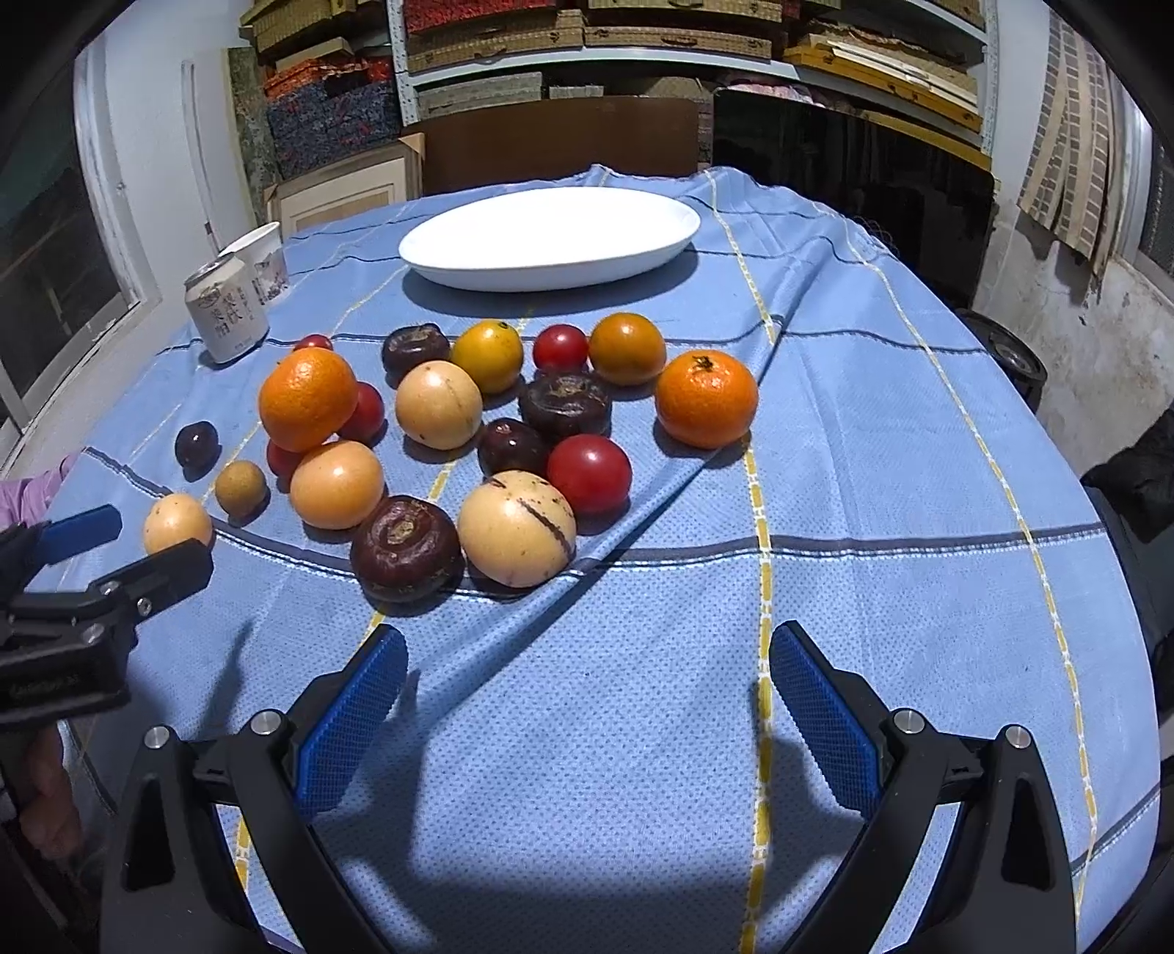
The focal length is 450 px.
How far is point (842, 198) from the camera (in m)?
1.966
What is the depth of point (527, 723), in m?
0.126
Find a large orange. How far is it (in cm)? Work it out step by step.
Position in the image: (706, 395)
Opposite edges: (659, 381), (754, 416)
Size in pixels = sqrt((754 - 659)^2 + (416 - 381)^2) = 101 px
True size: about 4.2 cm
Depth = focal length * true size / size in pixels = 450 * 4.2 / 101 = 18.7 cm
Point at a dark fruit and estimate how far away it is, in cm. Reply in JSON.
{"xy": [405, 551], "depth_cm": 14.5}
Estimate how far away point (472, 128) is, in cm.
98.2
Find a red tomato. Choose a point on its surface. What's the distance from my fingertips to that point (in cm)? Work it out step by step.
Where the fingertips would meet: pixel (593, 624), depth: about 12.9 cm
Red tomato: pixel (588, 468), depth: about 16.0 cm
Ahead = object depth - fingertip depth = 16.0 - 12.9 = 3.1 cm
Right of the fingertips: about -0.2 cm
Down from the fingertips: about -4.8 cm
Total distance = sqrt(ahead^2 + right^2 + down^2) = sqrt(3.1^2 + (-0.2)^2 + (-4.8)^2) = 5.7 cm
